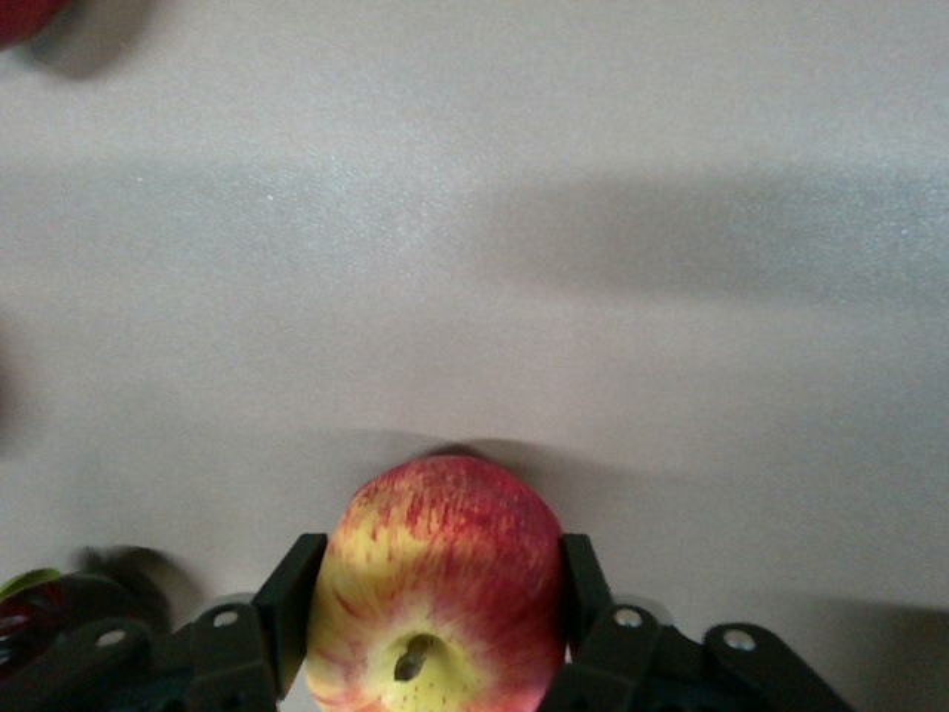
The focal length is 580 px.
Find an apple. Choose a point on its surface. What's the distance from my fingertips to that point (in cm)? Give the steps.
Where the fingertips would meet: pixel (443, 579), depth ≈ 16.4 cm
Apple: pixel (436, 607), depth ≈ 12.5 cm
Ahead = object depth - fingertip depth = 12.5 - 16.4 = -3.9 cm
Right of the fingertips ≈ 0.1 cm
Down from the fingertips ≈ -0.9 cm
Total distance = sqrt(ahead^2 + right^2 + down^2) = sqrt((-3.9)^2 + 0.1^2 + (-0.9)^2) = 4.0 cm
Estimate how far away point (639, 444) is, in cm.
17.2
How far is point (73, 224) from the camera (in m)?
0.183
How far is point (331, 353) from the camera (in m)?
0.180
